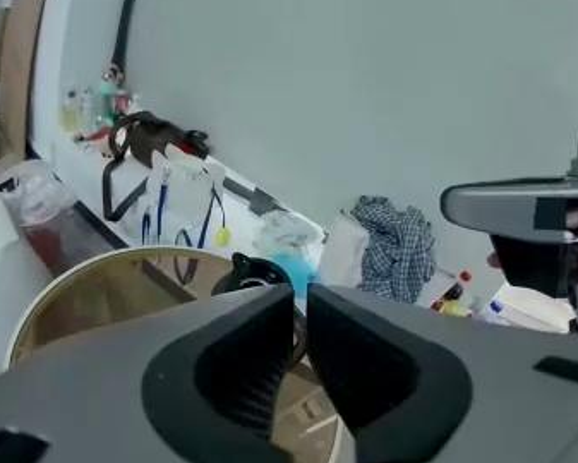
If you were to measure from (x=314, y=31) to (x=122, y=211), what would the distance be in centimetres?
84.1

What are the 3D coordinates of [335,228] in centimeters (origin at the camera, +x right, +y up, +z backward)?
(13.0, 0.5, -73.4)

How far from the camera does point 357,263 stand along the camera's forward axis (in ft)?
2.317

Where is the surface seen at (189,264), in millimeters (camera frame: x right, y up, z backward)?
(-313, -114, -821)

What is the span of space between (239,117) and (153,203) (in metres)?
0.402

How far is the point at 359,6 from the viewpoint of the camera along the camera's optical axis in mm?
484

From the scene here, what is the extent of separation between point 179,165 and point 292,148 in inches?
13.80

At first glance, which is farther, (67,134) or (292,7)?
(67,134)

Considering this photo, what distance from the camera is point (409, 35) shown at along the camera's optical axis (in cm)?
48.1

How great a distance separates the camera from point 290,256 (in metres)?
0.834

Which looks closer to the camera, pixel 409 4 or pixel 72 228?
pixel 409 4

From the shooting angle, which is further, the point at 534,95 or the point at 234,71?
the point at 234,71

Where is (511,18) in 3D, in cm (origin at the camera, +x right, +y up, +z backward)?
(55.2, 47.0, -35.7)

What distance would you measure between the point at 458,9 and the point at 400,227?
22.44 inches

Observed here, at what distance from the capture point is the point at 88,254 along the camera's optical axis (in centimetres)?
102.4

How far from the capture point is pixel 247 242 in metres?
0.857

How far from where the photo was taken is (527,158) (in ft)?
1.694

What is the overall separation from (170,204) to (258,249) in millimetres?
309

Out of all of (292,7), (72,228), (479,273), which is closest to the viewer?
(292,7)

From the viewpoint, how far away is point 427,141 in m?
0.602

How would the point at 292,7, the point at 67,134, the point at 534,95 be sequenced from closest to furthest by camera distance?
the point at 534,95 < the point at 292,7 < the point at 67,134

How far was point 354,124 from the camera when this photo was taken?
0.656 m

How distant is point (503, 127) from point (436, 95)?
19.9 cm
